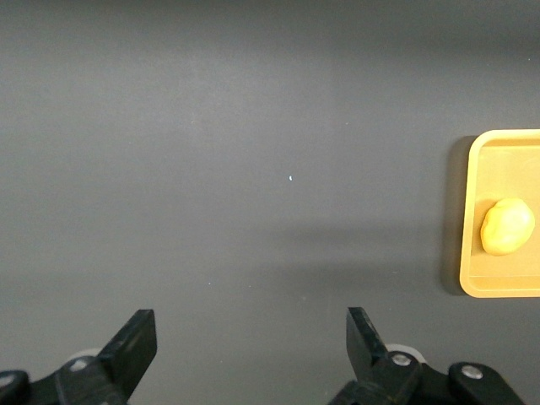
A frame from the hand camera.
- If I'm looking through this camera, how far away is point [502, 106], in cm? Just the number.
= 50
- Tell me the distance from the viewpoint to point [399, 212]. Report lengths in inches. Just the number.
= 21
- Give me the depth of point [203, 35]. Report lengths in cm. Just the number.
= 48
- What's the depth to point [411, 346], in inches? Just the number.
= 22
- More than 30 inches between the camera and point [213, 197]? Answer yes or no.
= no
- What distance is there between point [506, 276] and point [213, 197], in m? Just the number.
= 0.50
